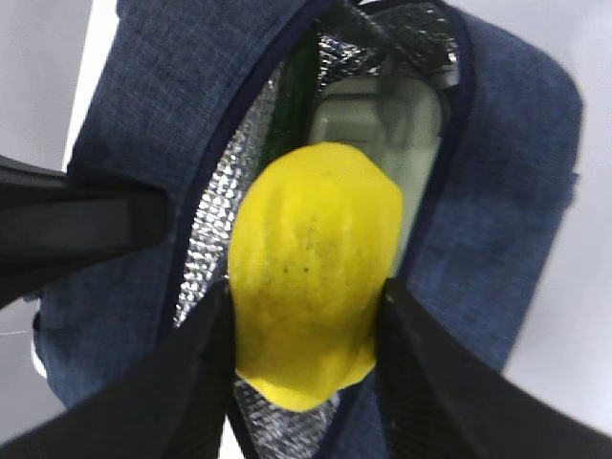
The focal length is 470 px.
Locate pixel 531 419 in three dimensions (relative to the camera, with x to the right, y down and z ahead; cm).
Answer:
(3.0, 2.8, 6.4)

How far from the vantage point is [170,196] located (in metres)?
0.18

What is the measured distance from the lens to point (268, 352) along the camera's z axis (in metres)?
0.11

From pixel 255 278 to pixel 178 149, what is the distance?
8.2cm

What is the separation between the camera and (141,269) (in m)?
0.18

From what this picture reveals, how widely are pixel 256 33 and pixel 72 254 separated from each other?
9.6cm

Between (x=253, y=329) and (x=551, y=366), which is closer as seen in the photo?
(x=253, y=329)

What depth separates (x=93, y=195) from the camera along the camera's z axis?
160 millimetres

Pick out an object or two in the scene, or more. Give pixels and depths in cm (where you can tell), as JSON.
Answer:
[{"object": "lunch box", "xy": [382, 129]}, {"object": "cucumber", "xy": [294, 87]}, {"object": "lemon", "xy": [312, 267], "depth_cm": 10.1}]

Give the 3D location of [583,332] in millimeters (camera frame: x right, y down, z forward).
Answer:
(143, 62, 246)

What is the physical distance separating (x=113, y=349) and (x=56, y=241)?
0.05 meters

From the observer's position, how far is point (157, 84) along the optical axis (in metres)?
0.17

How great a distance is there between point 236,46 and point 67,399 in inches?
6.24

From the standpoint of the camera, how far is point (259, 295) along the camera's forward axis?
0.343ft

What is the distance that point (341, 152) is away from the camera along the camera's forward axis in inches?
4.57

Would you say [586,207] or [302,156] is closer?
[302,156]

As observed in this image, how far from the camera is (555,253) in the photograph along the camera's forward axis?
0.835 feet

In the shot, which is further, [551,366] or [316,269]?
[551,366]
